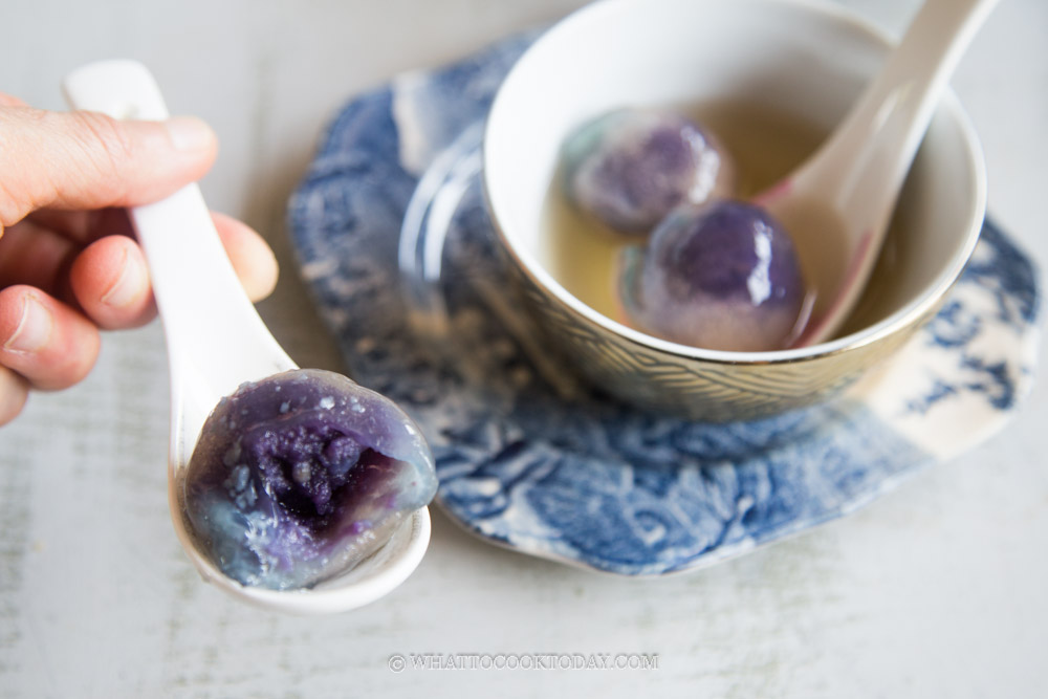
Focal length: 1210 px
Query: how far apart the blue and white patterned plate seen at (568,430) and the purple tang yuan dumpling seen at (304,478)
Answer in m. A rough figure will do. Digits only.
Result: 0.08
Query: camera to the textured bowl exterior seen at (701,375) distance pls
Answer in m. A rough figure will do. Digits only.
Result: 0.23
Query: The blue and white patterned plate seen at (568,430) vs the purple tang yuan dumpling seen at (304,478): how much deeper into the scene is the first (m)? A rough figure will do. Digits only.
Result: 0.06
Query: How much is the distance from point (287,23) to the textured bowl exterior seen at (701,375) (m)? A rough figure will do. Digits only.
Result: 0.20
